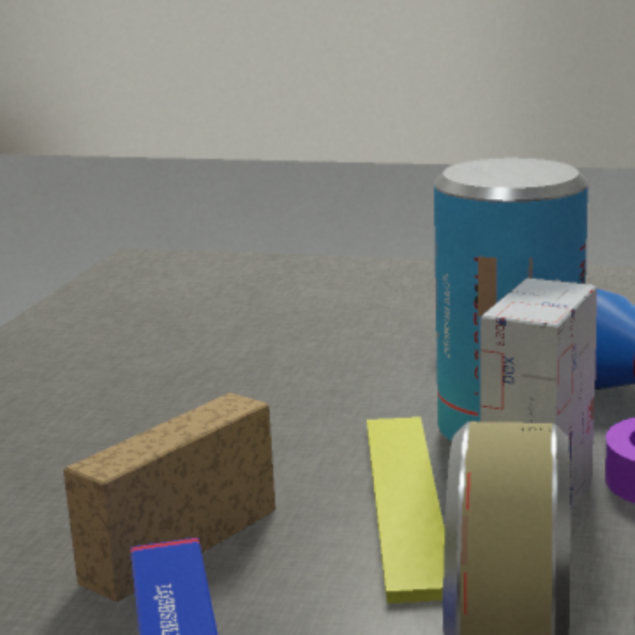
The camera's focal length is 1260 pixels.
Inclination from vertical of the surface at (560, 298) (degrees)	90
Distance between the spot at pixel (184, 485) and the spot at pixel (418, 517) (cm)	9.2
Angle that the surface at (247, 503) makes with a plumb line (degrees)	0
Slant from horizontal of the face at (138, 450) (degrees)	0
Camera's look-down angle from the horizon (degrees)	19
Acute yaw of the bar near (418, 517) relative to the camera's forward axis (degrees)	0
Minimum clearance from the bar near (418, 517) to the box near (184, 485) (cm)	4.1
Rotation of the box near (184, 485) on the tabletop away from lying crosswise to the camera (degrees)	49
